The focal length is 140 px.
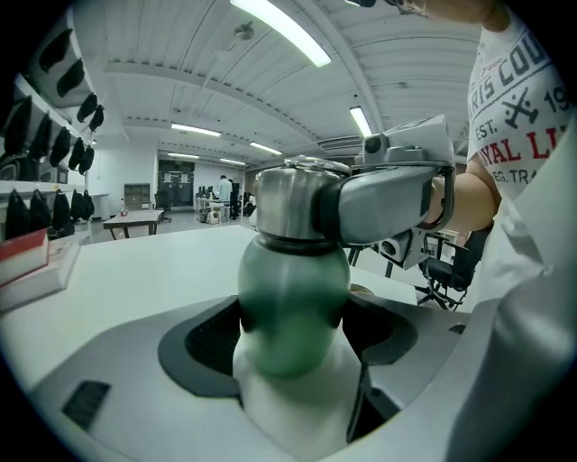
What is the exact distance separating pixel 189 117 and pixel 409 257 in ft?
14.731

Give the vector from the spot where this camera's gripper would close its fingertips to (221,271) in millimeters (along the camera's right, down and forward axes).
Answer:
(-133, 24, 117)

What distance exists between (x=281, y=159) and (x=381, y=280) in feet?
18.422

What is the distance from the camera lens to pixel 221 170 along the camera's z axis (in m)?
4.957

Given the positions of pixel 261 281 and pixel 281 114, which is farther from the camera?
pixel 281 114

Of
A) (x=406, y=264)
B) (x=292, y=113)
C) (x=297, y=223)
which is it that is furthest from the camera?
(x=292, y=113)

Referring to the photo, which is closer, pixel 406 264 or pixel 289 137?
pixel 406 264

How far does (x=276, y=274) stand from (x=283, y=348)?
0.063 m

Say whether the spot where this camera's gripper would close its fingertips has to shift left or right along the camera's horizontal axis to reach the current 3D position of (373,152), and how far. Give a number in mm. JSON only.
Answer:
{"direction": "right", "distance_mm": 71}

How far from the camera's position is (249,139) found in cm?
401.6

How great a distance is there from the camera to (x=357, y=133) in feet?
9.756

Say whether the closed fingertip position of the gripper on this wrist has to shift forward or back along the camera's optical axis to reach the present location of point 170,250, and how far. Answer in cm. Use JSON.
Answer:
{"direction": "forward", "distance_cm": 15.0}

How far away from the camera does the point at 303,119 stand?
2.750 metres

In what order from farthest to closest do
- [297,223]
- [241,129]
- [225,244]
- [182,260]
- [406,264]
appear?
[241,129]
[225,244]
[182,260]
[406,264]
[297,223]

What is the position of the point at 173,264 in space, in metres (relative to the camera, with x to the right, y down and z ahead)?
(-0.223, 0.069, 0.210)

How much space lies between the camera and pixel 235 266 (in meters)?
0.248

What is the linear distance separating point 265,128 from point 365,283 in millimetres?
4295

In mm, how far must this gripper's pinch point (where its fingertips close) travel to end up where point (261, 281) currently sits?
47

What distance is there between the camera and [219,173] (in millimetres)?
4983

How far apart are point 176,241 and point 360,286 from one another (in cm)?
44.4

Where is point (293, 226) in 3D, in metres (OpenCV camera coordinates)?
(0.002, -0.001, 0.070)

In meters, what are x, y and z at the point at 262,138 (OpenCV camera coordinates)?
(-0.884, -2.956, 3.934)

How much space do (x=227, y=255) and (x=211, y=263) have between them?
0.147 feet

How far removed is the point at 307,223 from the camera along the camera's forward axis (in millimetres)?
69

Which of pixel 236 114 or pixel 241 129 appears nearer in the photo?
pixel 236 114

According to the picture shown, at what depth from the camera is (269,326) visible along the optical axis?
80mm

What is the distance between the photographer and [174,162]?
4289 millimetres
